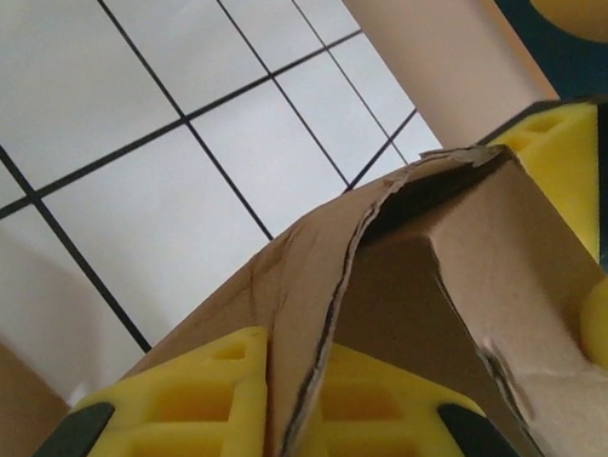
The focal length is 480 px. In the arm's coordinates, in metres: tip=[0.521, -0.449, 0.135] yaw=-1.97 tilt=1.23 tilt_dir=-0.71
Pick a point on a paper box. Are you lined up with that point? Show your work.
Paper box: pixel (451, 284)
Spot straight below the gripper: (52, 430)
Offset right in the picture ≈ 0.009 m
Offset up in the picture ≈ 0.005 m
Picture right, in the arm's axes = (cos(yaw), sin(yaw)) = (cos(-1.97), sin(-1.97)) = (-0.389, -0.921)
Picture up, in the arm's axes = (-sin(yaw), cos(yaw)) = (0.921, -0.389)
Move = offset right × picture right + offset up × picture up = 0.009 × (-0.389, -0.921) + 0.005 × (0.921, -0.389) = (0.001, -0.010) m
New position = tip + move = (0.521, -0.449) + (0.001, -0.010) = (0.522, -0.459) m
Distance to move = √(0.001² + (-0.010)²) = 0.010 m
Lined up (within 0.02 m)? 0.010 < 0.02, so yes
